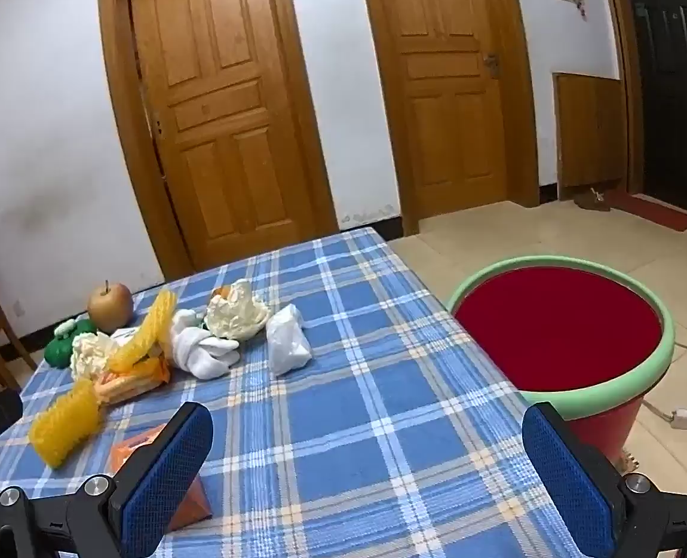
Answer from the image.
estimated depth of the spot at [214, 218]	2054 mm
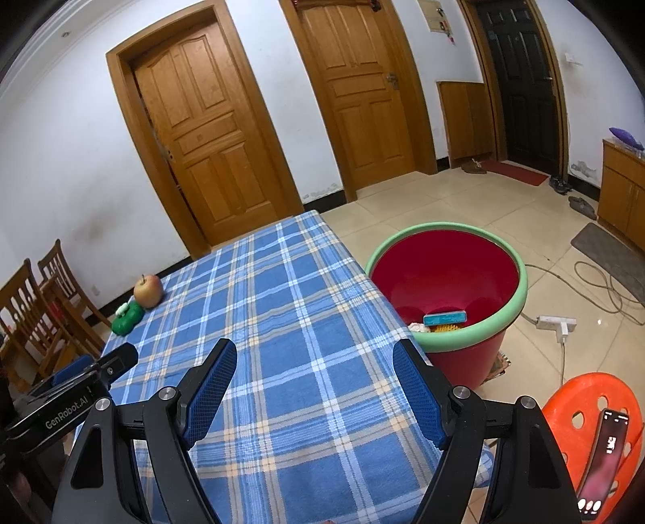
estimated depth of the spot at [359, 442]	163 mm
